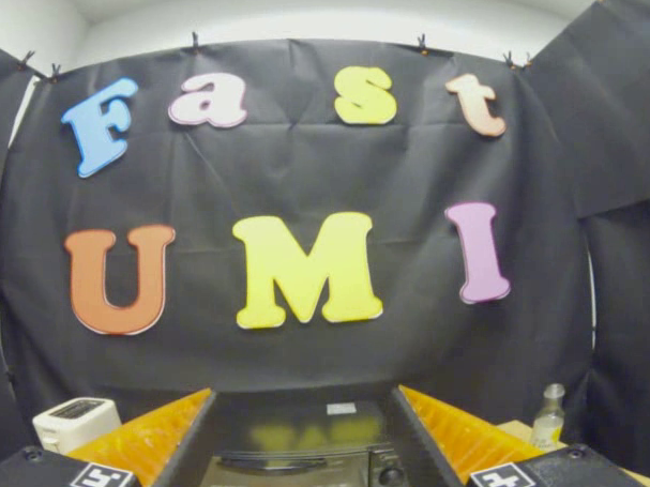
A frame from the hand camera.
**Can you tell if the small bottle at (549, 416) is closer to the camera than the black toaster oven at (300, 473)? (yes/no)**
No.

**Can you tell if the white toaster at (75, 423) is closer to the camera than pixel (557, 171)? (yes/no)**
Yes.

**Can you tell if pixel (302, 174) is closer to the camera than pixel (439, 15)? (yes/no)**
Yes.

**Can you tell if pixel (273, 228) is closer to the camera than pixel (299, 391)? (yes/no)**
No.

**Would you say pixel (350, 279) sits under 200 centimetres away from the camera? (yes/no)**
Yes.

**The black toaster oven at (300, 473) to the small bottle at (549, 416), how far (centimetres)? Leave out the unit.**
49.2

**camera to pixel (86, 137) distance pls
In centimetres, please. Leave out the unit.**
83.0

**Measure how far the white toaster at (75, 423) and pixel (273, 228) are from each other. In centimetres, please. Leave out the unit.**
69.9

